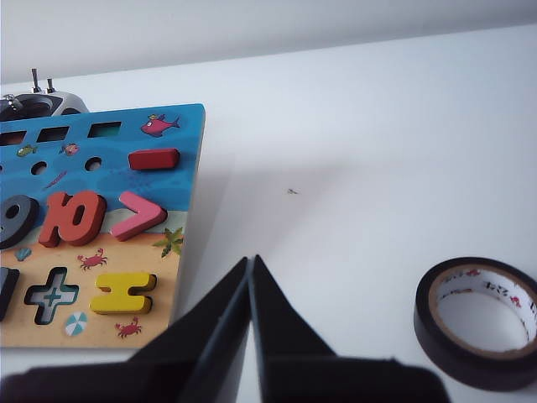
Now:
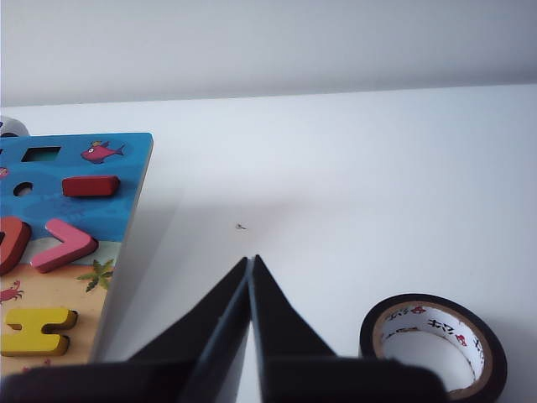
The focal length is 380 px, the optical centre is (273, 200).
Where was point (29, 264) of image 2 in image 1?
[109, 233]
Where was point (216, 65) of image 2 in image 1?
[256, 20]
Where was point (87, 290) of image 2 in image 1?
[162, 255]
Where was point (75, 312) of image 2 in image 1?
[154, 276]
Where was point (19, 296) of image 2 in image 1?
[104, 262]
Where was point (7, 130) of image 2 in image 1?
[68, 105]
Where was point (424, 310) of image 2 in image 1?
[478, 273]
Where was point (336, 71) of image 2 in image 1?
[381, 18]
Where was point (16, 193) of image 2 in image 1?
[87, 168]
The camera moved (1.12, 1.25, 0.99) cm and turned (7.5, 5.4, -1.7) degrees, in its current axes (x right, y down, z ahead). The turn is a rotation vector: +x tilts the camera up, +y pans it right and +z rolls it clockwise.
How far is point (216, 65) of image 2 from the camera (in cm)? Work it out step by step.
Same point in image 1: (256, 20)
Lens distortion: small
Corrected for the turn = (256, 20) rotated by (-7.5, -5.4, 1.7) degrees = (226, 76)
Shift in y = 76 - 65 = 11 px
Pixels from centre = 76 - 200 = -124 px
Depth = (focal length × move down - pixels from centre × move ahead) / shift = (380 × 1.25 - (-124) × 0.99) / 11 = (475 - (-122.76)) / 11 = 597.76 / 11 = 54.3 cm
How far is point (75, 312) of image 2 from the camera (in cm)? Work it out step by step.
Same point in image 1: (154, 276)
Lens distortion: small
Corrected for the turn = (154, 276) rotated by (-7.5, -5.4, 1.7) degrees = (105, 329)
Shift in x = 105 - 75 = 30 px
Pixels from centre = 105 - 273 = -168 px
Depth = (focal length × move right - pixels from centre × move ahead) / shift = (380 × 1.12 - (-168) × 0.99) / 30 = (425.6 - (-166.32)) / 30 = 591.92 / 30 = 19.7 cm
